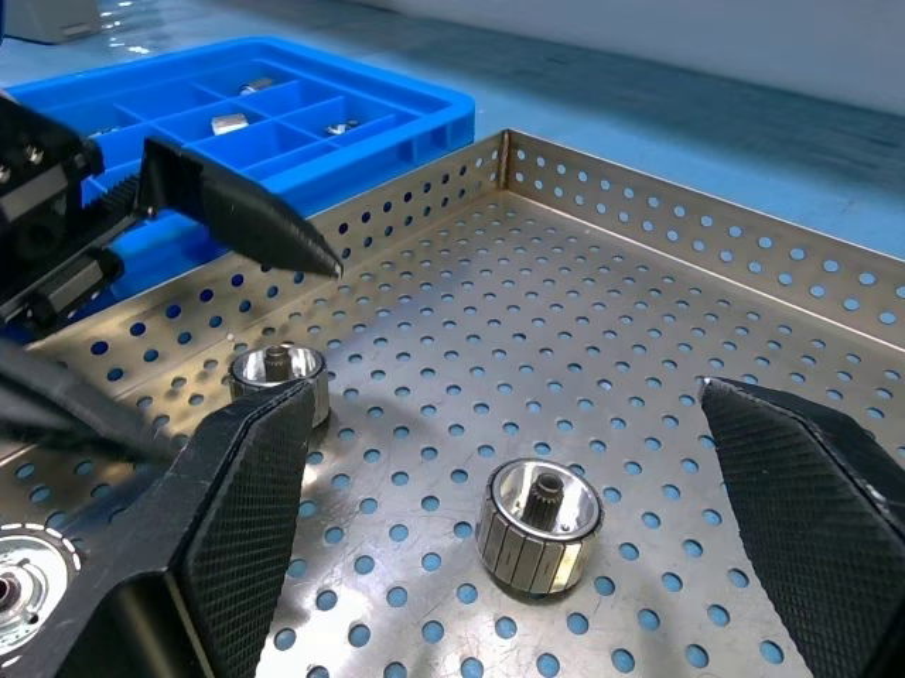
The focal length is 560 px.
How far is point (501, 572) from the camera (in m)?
0.163
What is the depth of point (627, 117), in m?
0.446
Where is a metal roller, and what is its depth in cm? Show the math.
Location: (542, 514)
Edge pixels: (516, 588), (558, 464)
Size in pixels = sqrt((558 - 516)^2 + (588 - 464)^2) = 131 px
Real size: about 4.0 cm
Depth = focal length * real size / size in pixels = 560 * 4.0 / 131 = 17.1 cm
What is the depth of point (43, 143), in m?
0.150
